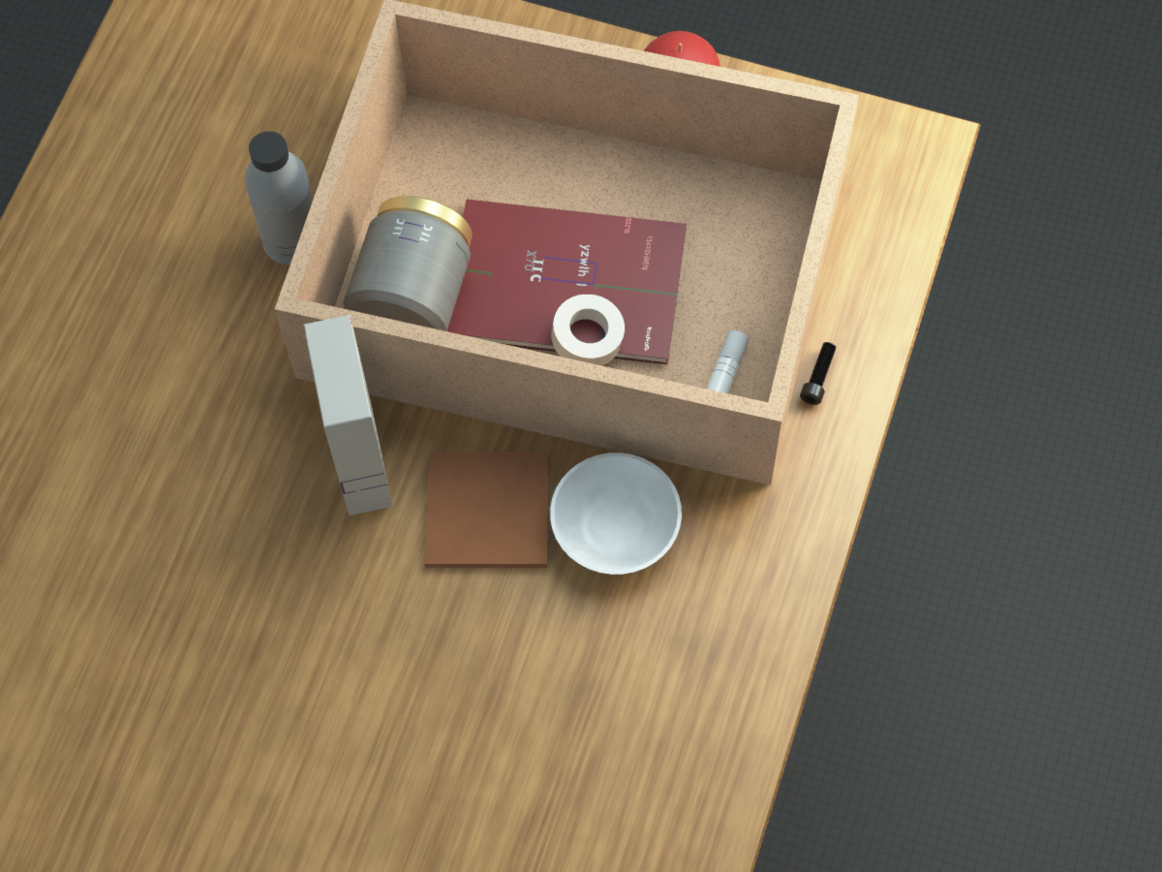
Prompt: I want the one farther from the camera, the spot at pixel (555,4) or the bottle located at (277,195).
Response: The spot at pixel (555,4)

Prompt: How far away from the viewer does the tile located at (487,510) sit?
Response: 172cm

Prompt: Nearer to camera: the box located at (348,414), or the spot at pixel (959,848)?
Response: The box located at (348,414)

